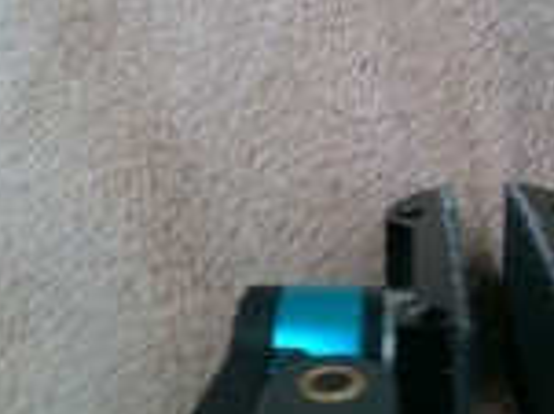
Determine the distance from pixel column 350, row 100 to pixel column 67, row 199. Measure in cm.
5.9 centimetres

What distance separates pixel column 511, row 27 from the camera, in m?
0.153 metres

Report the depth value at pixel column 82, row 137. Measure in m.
0.170 metres

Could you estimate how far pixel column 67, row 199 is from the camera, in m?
0.164 metres

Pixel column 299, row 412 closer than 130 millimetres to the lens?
yes

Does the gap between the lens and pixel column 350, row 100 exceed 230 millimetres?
no

